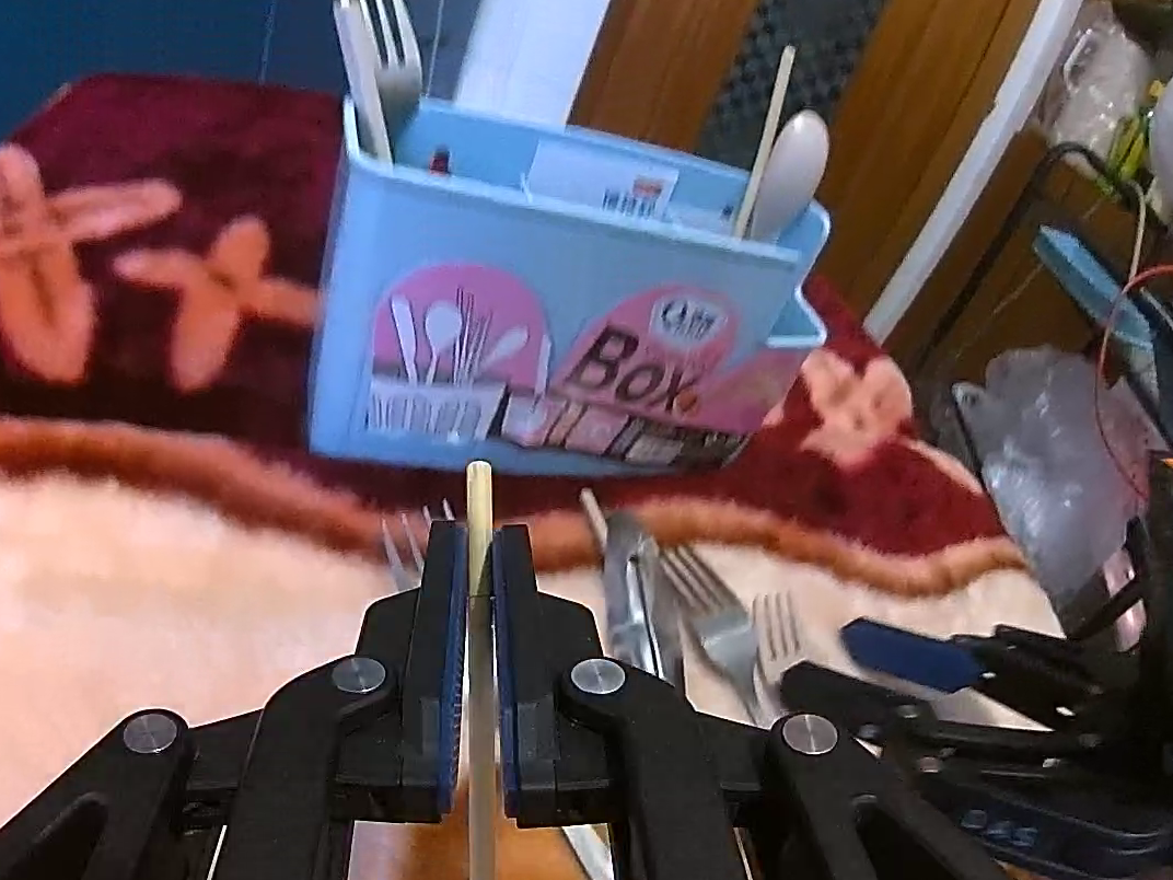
Q1. Set the gripper width for the light blue plastic utensil box at column 556, row 297: how wide is it? Measure in mm. Use a full sentence.
A1. In reality, the light blue plastic utensil box at column 556, row 297 is 125 mm wide.

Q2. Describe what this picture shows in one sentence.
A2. A black gripper holds a thin wooden stick in front of a light blue cutlery container on a red and cream floral cloth, with forks and other utensils lying nearby.

Q3. Need the closer of the pale spoon at column 791, row 165 and the light blue plastic utensil box at column 556, row 297 to the camera. Use a full sentence.
A3. Of the pale spoon at column 791, row 165 and the light blue plastic utensil box at column 556, row 297, the camera is closer to the light blue plastic utensil box.

Q4. Measure how far the pale spoon at column 791, row 165 and the light blue plastic utensil box at column 556, row 297 are from each other. Measure in mm. Use a full sentence.
A4. The straight-line distance between the pale spoon at column 791, row 165 and the light blue plastic utensil box at column 556, row 297 is 131 mm.

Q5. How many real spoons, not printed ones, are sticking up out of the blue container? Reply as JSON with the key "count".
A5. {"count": 1}

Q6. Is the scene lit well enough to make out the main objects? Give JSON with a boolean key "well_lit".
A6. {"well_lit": true}

